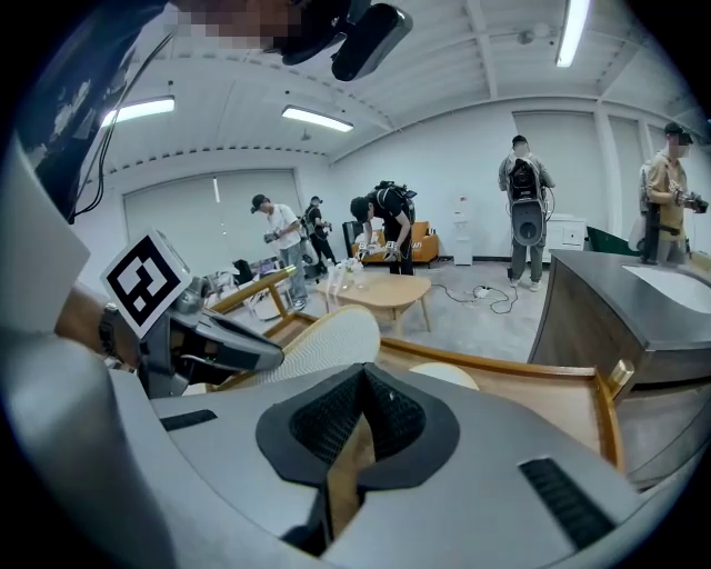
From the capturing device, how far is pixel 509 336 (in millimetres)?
980

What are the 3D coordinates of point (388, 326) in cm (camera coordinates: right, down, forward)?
(20.3, 37.3, 143.7)

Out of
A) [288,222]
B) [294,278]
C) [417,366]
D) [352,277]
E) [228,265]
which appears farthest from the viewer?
[228,265]

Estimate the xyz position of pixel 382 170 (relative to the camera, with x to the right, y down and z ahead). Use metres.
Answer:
(0.359, -2.295, 3.038)

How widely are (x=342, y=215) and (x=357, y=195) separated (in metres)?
0.682

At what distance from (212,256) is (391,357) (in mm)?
3495

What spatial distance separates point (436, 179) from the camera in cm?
252.5

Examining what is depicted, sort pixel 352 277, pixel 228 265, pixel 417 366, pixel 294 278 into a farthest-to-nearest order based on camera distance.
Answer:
pixel 228 265 > pixel 294 278 > pixel 352 277 > pixel 417 366

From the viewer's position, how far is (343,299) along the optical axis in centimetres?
115.1

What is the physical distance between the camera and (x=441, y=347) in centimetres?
108.6

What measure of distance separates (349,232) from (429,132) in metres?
2.483

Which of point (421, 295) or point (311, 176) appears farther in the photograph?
point (311, 176)

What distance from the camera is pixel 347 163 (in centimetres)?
344.0

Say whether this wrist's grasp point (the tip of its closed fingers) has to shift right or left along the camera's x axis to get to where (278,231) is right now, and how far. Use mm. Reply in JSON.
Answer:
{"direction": "left", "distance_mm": 1065}

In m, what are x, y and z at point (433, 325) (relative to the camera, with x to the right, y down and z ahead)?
(0.577, 0.349, 1.335)

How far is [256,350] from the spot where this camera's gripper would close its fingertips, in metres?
0.106

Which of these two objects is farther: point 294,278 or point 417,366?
point 294,278

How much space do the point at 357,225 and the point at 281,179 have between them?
6.369 feet

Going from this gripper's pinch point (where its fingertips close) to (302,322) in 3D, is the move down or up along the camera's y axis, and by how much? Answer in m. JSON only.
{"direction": "down", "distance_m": 0.052}

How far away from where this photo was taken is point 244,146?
2.132 metres

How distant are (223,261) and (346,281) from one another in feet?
8.958

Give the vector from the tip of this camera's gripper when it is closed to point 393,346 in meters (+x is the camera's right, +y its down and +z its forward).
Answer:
(0.056, 0.054, 0.168)

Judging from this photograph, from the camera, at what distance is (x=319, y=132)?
8.065 ft

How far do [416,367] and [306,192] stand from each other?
157.76 inches

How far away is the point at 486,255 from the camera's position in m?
2.470

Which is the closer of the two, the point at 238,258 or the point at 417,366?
the point at 417,366

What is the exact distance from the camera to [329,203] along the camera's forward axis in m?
3.783
